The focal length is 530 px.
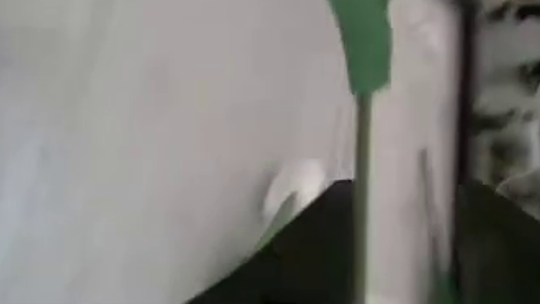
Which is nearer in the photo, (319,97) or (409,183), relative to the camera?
(319,97)

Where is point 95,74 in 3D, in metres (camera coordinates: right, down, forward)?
(-0.086, -0.040, 0.283)

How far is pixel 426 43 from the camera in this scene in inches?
22.27

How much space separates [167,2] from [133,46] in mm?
38

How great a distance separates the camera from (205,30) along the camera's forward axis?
13.26 inches

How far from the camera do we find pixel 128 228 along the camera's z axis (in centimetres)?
28.7

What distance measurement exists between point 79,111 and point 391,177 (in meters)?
0.29

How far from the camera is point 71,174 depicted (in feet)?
0.88

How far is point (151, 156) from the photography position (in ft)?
0.99

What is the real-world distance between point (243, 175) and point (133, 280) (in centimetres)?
9.3

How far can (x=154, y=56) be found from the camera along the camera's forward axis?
0.31 meters

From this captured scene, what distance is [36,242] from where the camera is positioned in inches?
10.05

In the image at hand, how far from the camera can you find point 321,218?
0.280 feet

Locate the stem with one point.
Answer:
[364,187]

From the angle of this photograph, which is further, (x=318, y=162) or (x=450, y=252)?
(x=450, y=252)

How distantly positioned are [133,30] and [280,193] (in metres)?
0.14

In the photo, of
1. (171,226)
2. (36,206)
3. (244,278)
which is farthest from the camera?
(171,226)

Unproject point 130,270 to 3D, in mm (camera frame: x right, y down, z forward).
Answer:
(-68, 59, 286)
